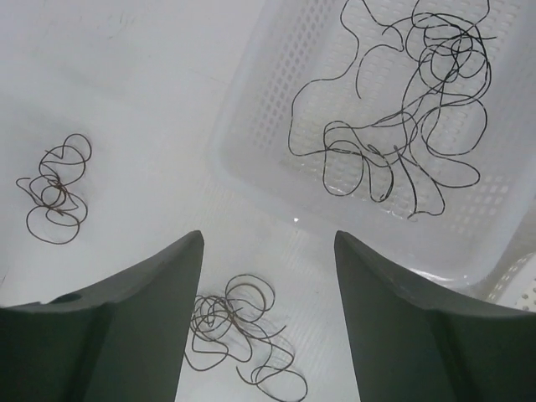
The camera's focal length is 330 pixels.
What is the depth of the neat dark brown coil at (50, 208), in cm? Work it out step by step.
Real size ≈ 14.5 cm
Edges: (48, 243), (55, 146)
Size in pixels = sqrt((55 - 48)^2 + (243 - 146)^2) = 97 px
Distance = focal length * real size / size in pixels = 330 * 14.5 / 97 = 49.3 cm
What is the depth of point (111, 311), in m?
0.065
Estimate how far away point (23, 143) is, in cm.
49.9
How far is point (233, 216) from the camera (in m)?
0.423
